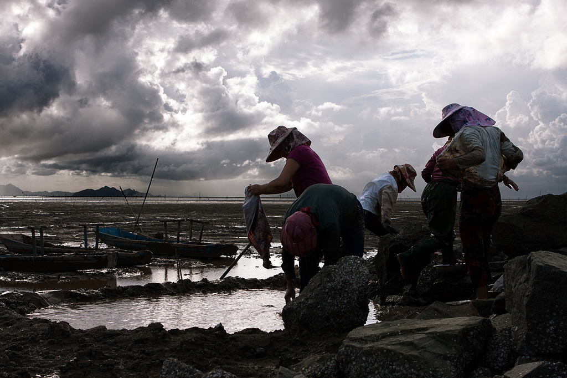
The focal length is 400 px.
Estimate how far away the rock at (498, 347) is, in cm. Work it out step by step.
Endpoints: (508, 313), (498, 373)
Actual span: about 37.7 cm
Apparent span = sqrt((508 - 498)^2 + (373 - 313)^2) = 61 px
Distance = focal length * actual span / apparent span = 400 * 37.7 / 61 = 247.2 cm
